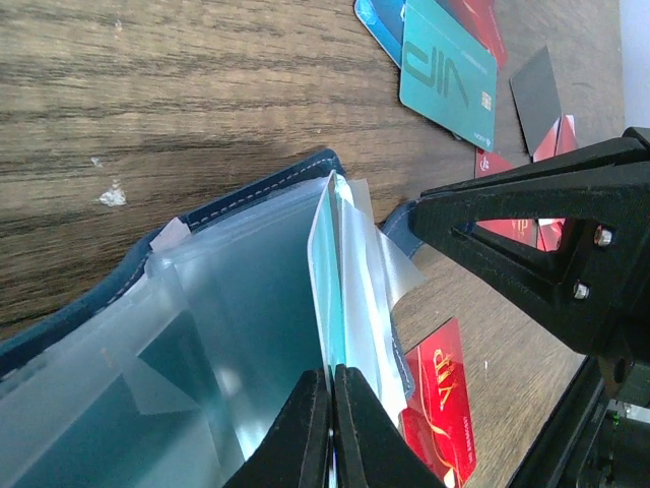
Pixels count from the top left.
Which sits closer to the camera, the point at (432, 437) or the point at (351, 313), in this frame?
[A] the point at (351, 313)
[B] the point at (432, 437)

A

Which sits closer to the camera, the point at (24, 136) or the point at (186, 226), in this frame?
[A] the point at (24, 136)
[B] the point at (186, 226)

A

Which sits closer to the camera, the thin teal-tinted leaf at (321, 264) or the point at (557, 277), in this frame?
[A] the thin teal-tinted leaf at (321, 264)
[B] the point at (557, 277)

A

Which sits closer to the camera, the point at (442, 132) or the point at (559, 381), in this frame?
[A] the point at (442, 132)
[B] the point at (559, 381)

A

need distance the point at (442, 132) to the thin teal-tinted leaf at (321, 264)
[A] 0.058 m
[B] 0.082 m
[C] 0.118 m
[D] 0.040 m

C

